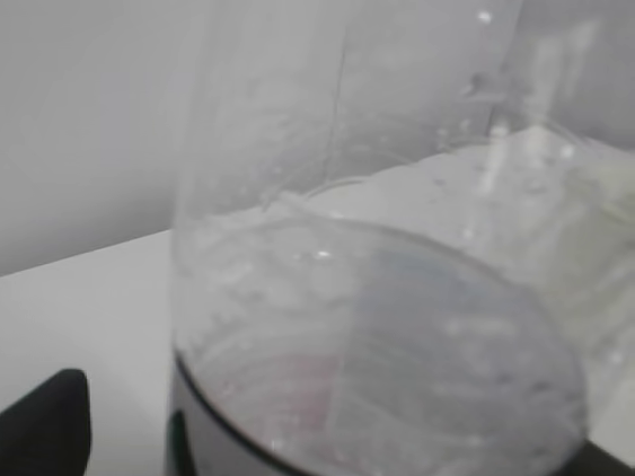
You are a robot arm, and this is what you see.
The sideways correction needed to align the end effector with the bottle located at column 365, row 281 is 53 mm right.
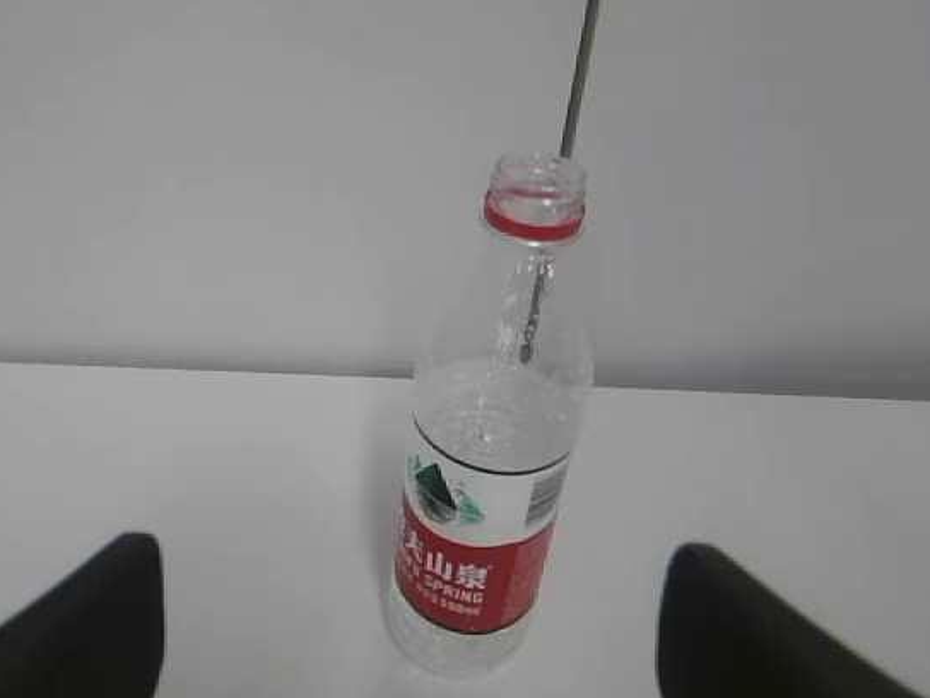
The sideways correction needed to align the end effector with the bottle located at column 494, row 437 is 27 mm right.
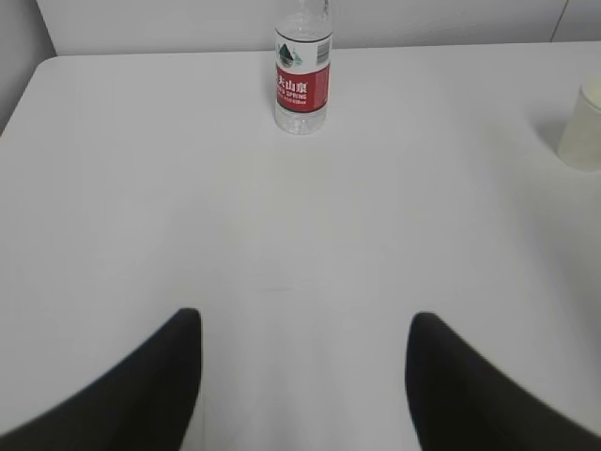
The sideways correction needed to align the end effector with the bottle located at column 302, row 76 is 3 mm left.
